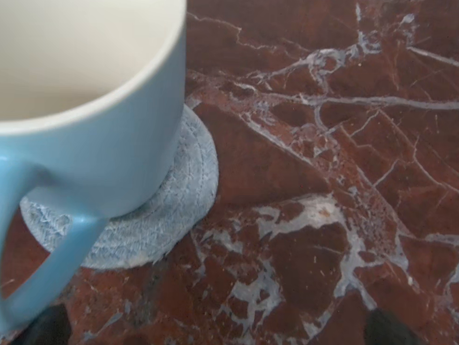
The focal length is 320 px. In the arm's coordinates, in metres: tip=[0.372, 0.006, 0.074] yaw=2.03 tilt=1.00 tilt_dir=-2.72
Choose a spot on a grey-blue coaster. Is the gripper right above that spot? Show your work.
Grey-blue coaster: at (163, 217)
Spot straight below the gripper: (200, 329)
Gap right in the image: about -0.020 m
Gap up in the image: about 0.048 m
Image right, in the arm's axes = (cos(yaw), sin(yaw)) = (cos(2.03), sin(2.03)) = (-0.443, 0.896)
Image up, in the arm's axes = (-sin(yaw), cos(yaw)) = (-0.896, -0.443)
Move = gap right * image right + gap up * image up = -0.020 * (-0.443, 0.896) + 0.048 * (-0.896, -0.443) = (-0.034, -0.039) m
Target = tip + move = (0.372, 0.006) + (-0.034, -0.039) = (0.338, -0.033) m
Length of the move = sqrt((-0.034)^2 + (-0.039)^2) = 0.052 m
Lined up (within 0.02 m)? 0.052 >= 0.02, so no
